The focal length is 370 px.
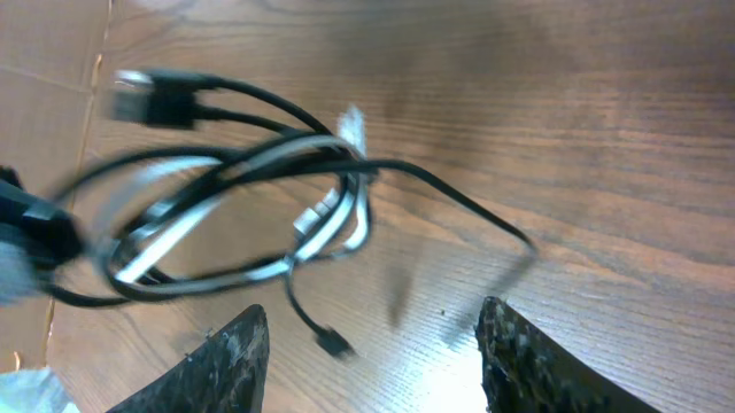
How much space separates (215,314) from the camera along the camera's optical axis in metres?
0.448

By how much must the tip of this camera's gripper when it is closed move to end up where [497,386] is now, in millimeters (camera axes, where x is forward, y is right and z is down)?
(-10, 31, 7)

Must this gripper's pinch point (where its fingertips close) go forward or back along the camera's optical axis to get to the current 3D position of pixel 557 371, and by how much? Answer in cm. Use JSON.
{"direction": "back", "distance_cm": 3.2}

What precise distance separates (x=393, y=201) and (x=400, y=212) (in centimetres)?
1.2

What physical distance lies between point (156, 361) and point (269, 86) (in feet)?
1.346

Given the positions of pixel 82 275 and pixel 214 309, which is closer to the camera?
pixel 214 309

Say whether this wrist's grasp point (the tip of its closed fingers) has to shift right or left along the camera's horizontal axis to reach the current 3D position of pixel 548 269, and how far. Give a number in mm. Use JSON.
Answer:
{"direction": "right", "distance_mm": 120}

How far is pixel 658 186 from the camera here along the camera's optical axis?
0.211 m

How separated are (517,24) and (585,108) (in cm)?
8.2

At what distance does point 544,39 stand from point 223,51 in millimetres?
409

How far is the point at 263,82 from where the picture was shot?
1.441 feet

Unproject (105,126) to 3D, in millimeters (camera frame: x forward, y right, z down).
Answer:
(724, -508, -153)

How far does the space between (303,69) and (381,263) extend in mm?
227

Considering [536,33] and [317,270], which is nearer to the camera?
[536,33]

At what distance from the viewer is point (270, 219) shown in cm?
40.7

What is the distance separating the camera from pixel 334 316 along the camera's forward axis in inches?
13.37

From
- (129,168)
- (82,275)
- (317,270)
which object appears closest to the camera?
(317,270)

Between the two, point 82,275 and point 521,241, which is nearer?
point 521,241

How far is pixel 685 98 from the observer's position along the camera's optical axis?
0.208 m

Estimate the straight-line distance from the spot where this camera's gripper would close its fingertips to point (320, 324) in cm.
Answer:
26.9

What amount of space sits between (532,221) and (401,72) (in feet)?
0.550

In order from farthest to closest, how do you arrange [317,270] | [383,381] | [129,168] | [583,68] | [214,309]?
[129,168] → [214,309] → [317,270] → [383,381] → [583,68]

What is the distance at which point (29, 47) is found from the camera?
69.5 cm

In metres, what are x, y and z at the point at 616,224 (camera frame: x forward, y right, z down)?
(0.221, 0.151, 0.012)

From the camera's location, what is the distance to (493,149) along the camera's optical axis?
0.270 meters

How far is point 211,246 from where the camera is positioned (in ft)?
1.534

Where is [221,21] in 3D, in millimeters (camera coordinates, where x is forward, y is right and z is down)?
(510, -197, -253)
